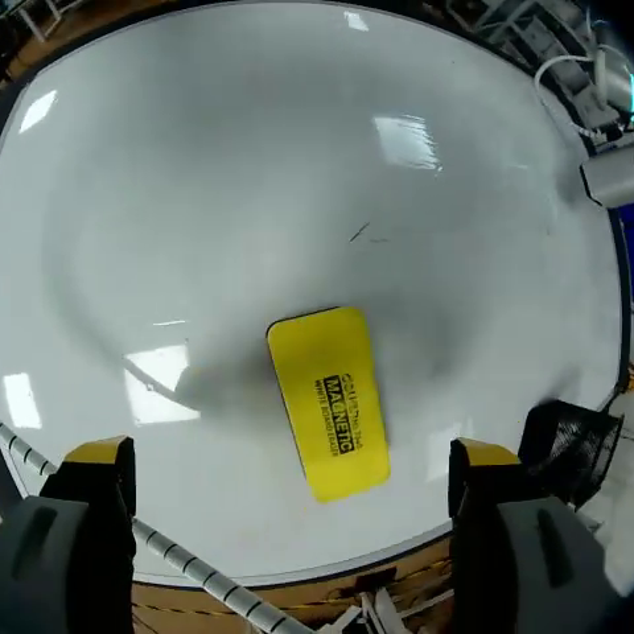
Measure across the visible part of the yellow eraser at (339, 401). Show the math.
Physical span ≈ 4.7 cm
Edge pixels: (288, 414), (377, 392)
Span in pixels = √((377 - 288)² + (414 - 392)²) = 92 px
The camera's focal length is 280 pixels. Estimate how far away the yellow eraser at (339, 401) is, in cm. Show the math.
Distance = focal length × physical span / span in pixels = 280 × 4.7 / 92 = 14.3 cm
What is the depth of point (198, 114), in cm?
14.6
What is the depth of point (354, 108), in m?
0.157
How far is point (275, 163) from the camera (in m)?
0.154
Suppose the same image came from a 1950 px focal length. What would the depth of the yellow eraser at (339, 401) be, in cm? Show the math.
Distance = focal length × physical span / span in pixels = 1950 × 4.7 / 92 = 99.6 cm
